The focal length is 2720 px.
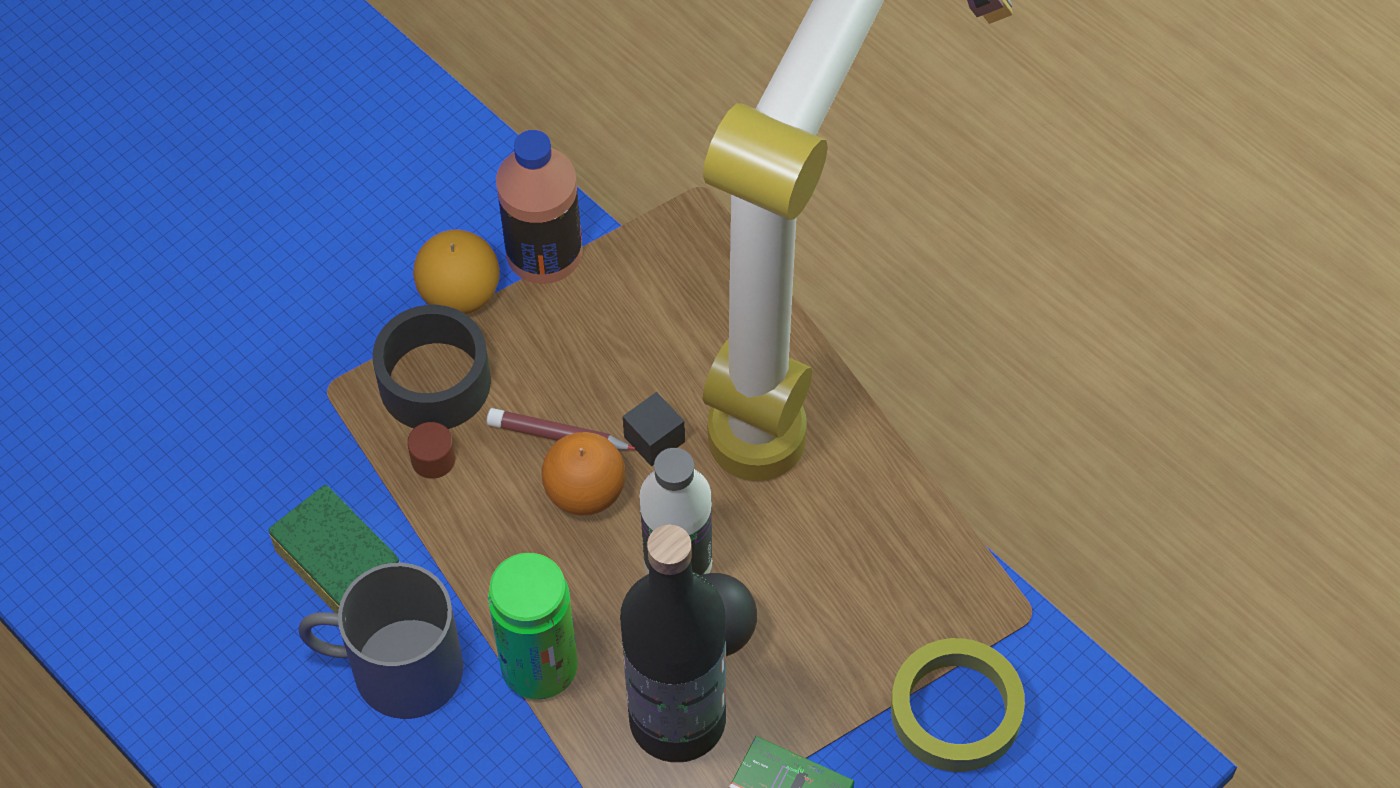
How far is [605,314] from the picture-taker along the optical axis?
230.7 cm

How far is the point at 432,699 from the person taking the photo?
6.927 feet

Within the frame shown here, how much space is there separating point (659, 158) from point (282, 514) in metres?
1.384

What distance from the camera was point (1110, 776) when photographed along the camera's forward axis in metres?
2.098

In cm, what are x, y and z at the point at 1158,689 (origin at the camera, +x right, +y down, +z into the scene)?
(52.8, 34.0, 313.5)

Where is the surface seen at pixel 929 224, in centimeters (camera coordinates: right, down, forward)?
(29.1, -21.5, 345.6)

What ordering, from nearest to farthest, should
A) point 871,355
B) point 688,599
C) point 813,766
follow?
point 688,599, point 813,766, point 871,355

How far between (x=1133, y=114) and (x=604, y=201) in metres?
0.698

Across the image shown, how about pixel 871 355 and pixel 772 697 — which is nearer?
pixel 772 697

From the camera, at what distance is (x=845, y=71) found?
1.964m

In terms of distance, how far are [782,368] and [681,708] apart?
28.4 centimetres

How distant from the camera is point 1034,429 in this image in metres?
3.307

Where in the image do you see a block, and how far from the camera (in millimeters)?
(653, 428), 2210 millimeters

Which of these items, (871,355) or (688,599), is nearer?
(688,599)

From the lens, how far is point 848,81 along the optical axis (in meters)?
3.568

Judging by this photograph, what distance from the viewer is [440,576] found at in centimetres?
218.9

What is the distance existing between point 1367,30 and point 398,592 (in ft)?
6.430

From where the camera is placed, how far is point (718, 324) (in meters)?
2.301
